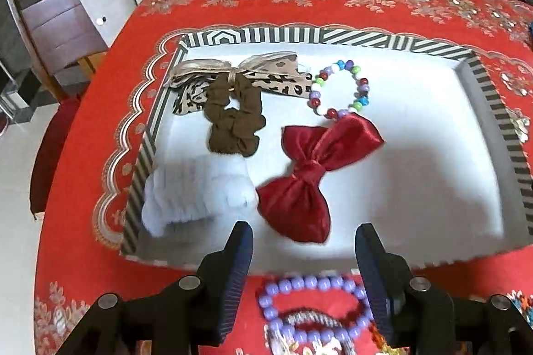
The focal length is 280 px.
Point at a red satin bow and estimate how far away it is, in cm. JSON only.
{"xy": [315, 176], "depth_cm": 20.2}
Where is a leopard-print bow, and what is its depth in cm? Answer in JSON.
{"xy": [196, 84], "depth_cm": 24.2}
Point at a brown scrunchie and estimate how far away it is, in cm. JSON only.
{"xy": [233, 121], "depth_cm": 22.1}
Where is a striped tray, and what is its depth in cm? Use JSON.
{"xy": [508, 135], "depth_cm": 22.3}
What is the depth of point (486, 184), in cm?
22.8
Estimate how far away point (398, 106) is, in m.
0.262
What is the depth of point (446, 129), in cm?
25.3
